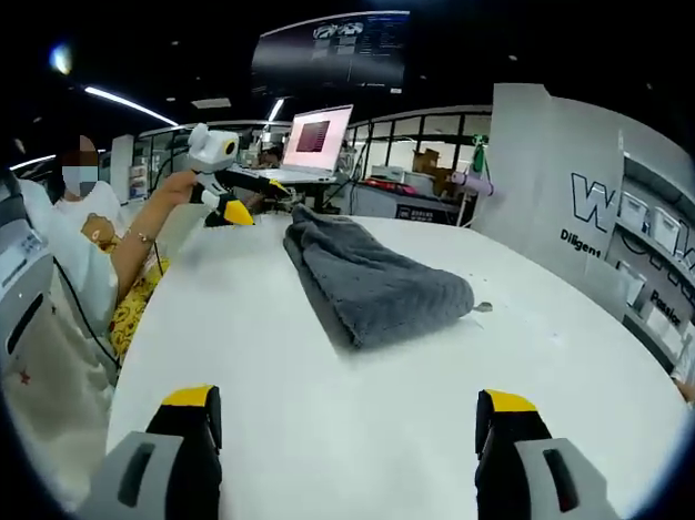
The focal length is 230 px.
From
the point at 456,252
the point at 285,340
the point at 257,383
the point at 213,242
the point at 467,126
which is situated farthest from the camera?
the point at 467,126

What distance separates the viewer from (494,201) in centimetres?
233.9

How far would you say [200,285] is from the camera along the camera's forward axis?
0.285m

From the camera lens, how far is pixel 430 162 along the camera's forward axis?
2609 mm

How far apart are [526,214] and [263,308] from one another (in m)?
2.814

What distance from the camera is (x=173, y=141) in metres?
4.579

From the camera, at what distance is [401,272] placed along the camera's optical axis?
32.1 cm

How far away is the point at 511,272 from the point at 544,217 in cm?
217.4

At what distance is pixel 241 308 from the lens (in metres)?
0.257

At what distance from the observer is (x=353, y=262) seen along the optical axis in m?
0.357

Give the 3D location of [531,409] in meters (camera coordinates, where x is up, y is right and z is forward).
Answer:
(-0.061, 0.078, 0.059)

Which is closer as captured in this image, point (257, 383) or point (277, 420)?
point (277, 420)

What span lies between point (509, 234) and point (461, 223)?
60.8 cm

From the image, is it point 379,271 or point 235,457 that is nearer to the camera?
point 235,457

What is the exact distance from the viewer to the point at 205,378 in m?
0.156

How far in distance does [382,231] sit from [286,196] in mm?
356

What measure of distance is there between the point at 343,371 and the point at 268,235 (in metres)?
0.396

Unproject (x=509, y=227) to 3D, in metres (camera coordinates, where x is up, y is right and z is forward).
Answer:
(0.410, 1.858, 2.222)

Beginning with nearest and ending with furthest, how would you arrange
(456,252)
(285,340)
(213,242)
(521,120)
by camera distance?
(285,340) → (213,242) → (456,252) → (521,120)

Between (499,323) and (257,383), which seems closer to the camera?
(257,383)

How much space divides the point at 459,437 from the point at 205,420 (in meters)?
0.185

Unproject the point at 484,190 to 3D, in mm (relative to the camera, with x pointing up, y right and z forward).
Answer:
(770, 1441, 2097)

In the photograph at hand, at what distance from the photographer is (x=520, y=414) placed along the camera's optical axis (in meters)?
0.059
